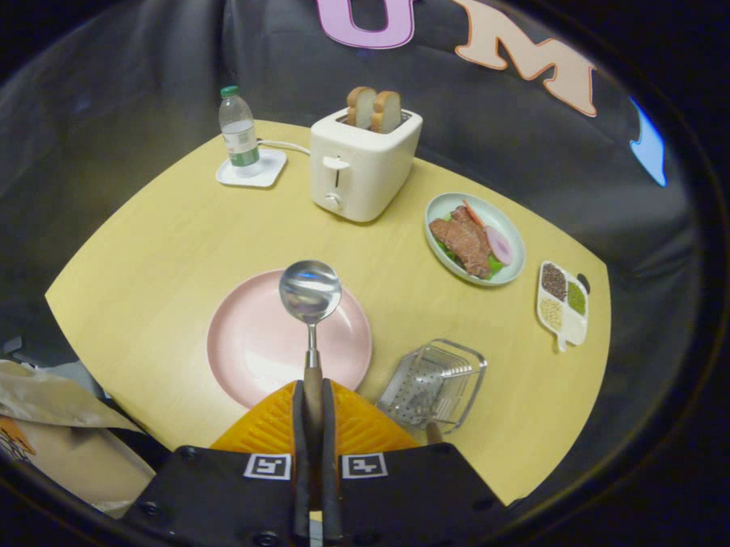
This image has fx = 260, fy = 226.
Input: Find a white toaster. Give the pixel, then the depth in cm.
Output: (364, 167), 32 cm
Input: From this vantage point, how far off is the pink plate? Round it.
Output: 30 cm
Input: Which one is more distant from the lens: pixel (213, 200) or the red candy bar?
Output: I can't tell, because I don't see any red candy bar.
